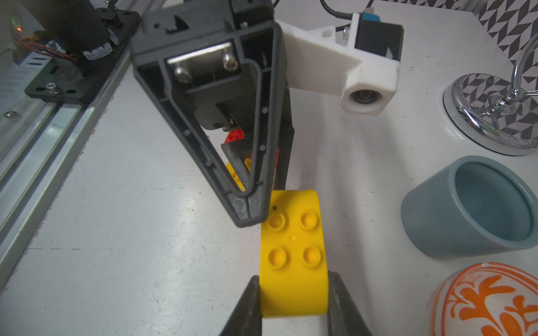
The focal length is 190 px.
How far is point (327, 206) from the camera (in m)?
0.215
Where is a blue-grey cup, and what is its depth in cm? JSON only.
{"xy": [477, 188], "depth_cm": 17.3}
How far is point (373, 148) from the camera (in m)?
0.260
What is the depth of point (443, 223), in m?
0.158
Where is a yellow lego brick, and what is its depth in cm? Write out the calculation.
Location: (294, 275)
Edges: (260, 254), (324, 251)
Size in pixels = sqrt((324 - 260)**2 + (254 - 251)**2) = 64 px
True size ~ 3.0 cm
Depth = focal length * true size / size in pixels = 190 * 3.0 / 64 = 8.9 cm
